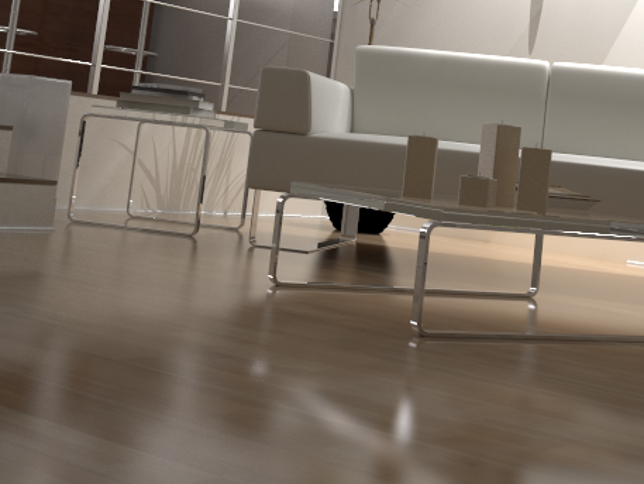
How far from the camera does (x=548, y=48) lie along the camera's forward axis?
17.8ft

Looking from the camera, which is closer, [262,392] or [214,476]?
[214,476]

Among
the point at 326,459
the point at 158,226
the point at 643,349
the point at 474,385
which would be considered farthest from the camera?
the point at 158,226

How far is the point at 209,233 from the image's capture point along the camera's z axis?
4.45 m

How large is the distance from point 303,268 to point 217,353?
151 centimetres

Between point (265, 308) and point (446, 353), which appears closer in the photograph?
point (446, 353)

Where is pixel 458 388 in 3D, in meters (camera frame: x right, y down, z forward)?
(0.21, 0.22, 1.95)

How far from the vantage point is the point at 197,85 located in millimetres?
6734

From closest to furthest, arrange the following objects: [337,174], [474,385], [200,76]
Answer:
[474,385]
[337,174]
[200,76]

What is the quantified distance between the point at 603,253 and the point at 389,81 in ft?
4.51

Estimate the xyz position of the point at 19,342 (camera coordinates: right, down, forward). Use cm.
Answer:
(-46, 14, 197)

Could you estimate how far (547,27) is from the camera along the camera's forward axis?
542 cm

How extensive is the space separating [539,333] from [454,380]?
626mm

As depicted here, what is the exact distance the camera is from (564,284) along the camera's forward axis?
153 inches

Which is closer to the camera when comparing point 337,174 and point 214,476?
point 214,476

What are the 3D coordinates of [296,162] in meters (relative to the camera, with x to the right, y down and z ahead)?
(-0.08, -0.25, 3.93)

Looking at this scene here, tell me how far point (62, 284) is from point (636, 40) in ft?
10.6

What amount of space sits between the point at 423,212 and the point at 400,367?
0.50m

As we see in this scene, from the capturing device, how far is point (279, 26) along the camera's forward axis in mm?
6384

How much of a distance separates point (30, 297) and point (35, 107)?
6.63 ft

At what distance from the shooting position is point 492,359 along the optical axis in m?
2.27

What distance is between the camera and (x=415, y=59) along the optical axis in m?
4.50

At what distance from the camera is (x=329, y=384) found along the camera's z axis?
1878mm
